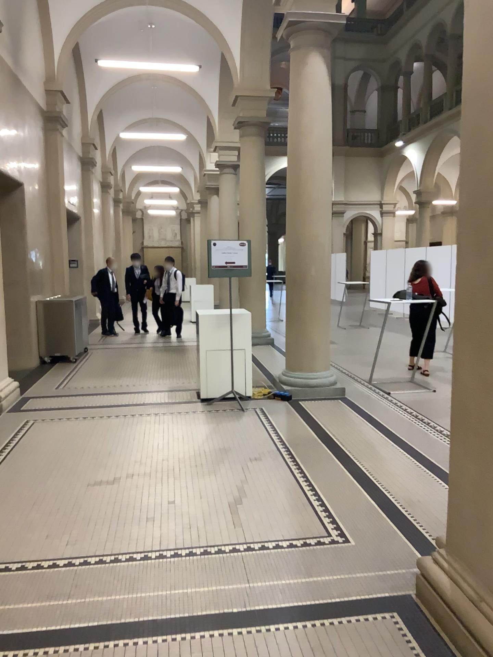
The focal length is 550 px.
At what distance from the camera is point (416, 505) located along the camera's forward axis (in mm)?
3459

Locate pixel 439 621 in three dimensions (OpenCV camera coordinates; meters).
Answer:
(0.82, 1.27, 2.31)

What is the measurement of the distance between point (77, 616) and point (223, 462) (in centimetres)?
194

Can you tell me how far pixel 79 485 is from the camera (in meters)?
3.81

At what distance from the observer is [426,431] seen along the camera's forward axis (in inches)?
192

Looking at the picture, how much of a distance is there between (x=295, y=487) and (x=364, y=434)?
132cm

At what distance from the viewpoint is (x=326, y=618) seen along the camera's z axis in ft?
7.89

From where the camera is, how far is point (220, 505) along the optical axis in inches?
137

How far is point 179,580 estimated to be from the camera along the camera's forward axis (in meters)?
2.68

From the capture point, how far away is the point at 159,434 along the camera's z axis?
495cm

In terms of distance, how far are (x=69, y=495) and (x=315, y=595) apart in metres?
1.86

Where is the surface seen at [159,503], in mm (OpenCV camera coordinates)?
(-556, 1173, 3523)

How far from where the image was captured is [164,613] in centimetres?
244

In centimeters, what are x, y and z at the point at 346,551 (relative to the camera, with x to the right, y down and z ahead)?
(54, 123, 292)

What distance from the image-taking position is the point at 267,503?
11.6 ft
